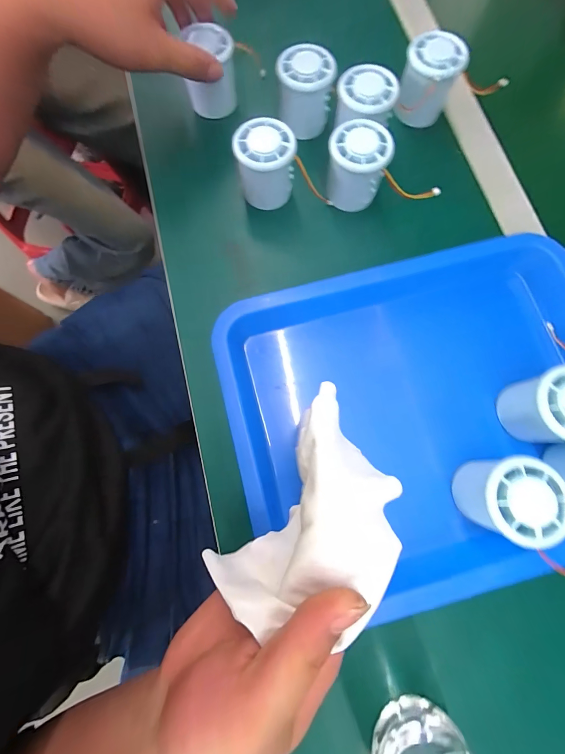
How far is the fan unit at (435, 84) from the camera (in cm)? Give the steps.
Opposite edges: (451, 32), (400, 122)
Actual size ≈ 11.0 cm
Size in the image = √((451 - 400)² + (122 - 32)²) = 103 px
Focal length ≈ 310 px
Distance = focal length · actual size / size in the image = 310 · 11.0 / 103 = 33.1 cm
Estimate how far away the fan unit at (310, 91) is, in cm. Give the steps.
Opposite edges: (306, 43), (306, 140)
Actual size ≈ 10.5 cm
Size in the image = 140 - 43 = 97 px
Distance = focal length · actual size / size in the image = 310 · 10.5 / 97 = 33.6 cm
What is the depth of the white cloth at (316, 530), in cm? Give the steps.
Opposite edges: (322, 383), (336, 653)
Actual size ≈ 14.7 cm
Size in the image = √((336 - 322)² + (653 - 383)²) = 270 px
Distance = focal length · actual size / size in the image = 310 · 14.7 / 270 = 16.9 cm
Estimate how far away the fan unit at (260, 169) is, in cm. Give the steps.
Opposite edges: (264, 116), (264, 210)
Actual size ≈ 9.4 cm
Size in the image = 210 - 116 = 94 px
Distance = focal length · actual size / size in the image = 310 · 9.4 / 94 = 31.0 cm
